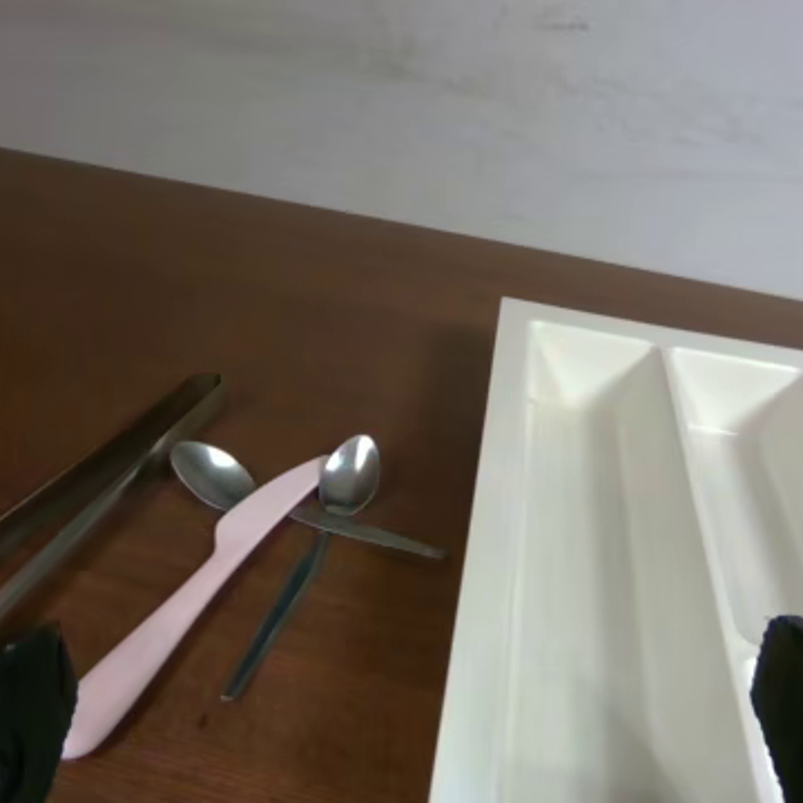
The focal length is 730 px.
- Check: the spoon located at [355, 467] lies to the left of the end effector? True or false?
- True
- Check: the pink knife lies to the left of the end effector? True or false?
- True
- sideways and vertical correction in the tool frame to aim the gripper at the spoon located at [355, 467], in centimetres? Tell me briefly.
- You'd move 2.9 centimeters to the left and 9.9 centimeters down.
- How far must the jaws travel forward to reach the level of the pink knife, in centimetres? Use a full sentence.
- The gripper's remaining advance to be level with the pink knife is 11.1 centimeters.
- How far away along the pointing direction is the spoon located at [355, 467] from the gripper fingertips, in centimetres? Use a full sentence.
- Along the gripper's pointing direction, the spoon located at [355, 467] lies ahead of the fingertips by 21.3 centimeters.
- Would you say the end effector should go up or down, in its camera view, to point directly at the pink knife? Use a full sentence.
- In the wrist camera frame, the gripper points at the pink knife by going down.
